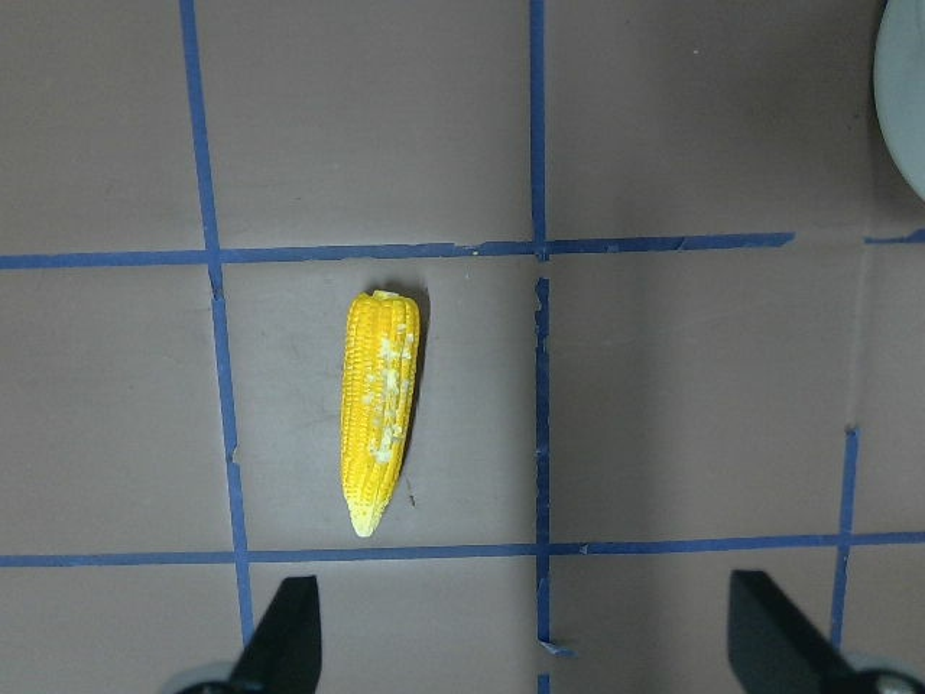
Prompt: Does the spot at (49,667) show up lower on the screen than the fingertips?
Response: yes

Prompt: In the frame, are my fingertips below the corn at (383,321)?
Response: yes

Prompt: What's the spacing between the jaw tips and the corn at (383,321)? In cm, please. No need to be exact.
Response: 32 cm

